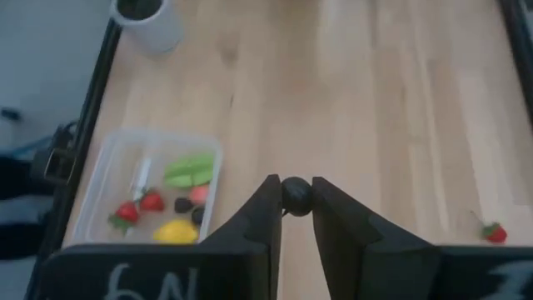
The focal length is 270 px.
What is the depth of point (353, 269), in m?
0.07
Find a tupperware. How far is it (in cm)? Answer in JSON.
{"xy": [122, 171], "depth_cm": 42.8}
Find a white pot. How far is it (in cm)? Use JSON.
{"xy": [149, 20], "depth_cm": 42.9}
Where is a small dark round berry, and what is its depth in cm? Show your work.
Position in the image: (296, 193)
Edges: (297, 177), (297, 216)
Apparent size = 216 − 177 = 39 px
Real size ≈ 1.5 cm
Depth = focal length × real size ÷ apparent size = 270 × 1.5 ÷ 39 = 10.4 cm
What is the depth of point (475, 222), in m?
0.39
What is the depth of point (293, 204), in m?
0.10
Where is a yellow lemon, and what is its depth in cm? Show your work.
Position in the image: (173, 231)
Edges: (155, 231), (197, 231)
Apparent size = 197 − 155 = 42 px
Real size ≈ 5.8 cm
Depth = focal length × real size ÷ apparent size = 270 × 5.8 ÷ 42 = 37.3 cm
